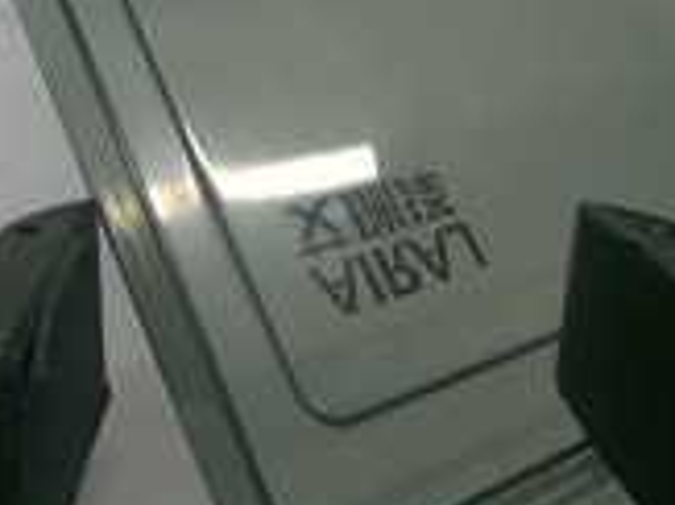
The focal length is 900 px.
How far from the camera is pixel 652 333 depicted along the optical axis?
0.291 ft

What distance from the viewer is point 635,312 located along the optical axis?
0.091 m

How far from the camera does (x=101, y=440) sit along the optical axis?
115 millimetres

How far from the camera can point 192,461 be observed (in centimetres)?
10.8

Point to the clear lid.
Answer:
[486, 117]

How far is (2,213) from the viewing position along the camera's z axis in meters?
0.131
